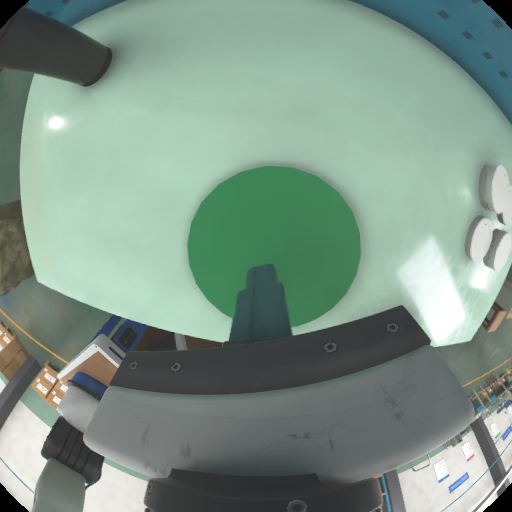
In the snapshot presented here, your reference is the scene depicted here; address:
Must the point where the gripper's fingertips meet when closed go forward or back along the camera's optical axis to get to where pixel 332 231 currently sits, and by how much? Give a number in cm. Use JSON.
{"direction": "forward", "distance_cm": 3.2}

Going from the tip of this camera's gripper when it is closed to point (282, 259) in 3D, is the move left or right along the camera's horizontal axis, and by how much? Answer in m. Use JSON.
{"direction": "right", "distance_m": 0.020}

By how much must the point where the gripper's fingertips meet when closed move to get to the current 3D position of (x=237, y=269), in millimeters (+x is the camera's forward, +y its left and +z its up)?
(55, 24, 2)

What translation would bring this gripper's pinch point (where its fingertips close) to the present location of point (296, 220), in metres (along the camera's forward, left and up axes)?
(0.032, -0.031, 0.048)

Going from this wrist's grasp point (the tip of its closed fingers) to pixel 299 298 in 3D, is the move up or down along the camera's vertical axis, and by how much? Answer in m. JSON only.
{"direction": "down", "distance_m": 0.030}

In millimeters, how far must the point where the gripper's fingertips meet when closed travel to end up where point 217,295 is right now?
89

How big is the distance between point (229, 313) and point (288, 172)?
0.533 ft

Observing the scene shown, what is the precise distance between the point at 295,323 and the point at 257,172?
16.7 cm

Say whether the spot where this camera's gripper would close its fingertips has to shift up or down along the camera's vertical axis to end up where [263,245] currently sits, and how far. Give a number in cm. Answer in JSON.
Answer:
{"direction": "up", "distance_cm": 2.6}

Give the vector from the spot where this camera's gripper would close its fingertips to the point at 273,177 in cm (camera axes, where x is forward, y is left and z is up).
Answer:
(1.9, -1.0, 8.4)

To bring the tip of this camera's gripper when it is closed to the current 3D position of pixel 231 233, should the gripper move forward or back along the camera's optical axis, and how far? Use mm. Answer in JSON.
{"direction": "forward", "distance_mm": 41}

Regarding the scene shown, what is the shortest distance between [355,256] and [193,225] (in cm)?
16.4

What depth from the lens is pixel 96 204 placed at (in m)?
0.189

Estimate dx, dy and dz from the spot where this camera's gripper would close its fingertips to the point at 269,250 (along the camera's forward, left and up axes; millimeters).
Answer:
(45, -7, 21)

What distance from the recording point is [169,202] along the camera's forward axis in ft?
0.618

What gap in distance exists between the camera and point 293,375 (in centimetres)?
4.8

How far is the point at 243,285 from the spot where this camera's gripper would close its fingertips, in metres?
0.066

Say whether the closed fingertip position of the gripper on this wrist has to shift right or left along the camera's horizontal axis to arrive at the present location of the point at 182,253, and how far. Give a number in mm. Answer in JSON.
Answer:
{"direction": "left", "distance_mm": 84}

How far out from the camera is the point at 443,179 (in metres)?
0.161

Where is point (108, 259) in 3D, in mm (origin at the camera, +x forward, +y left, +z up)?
(217, 188, -4)
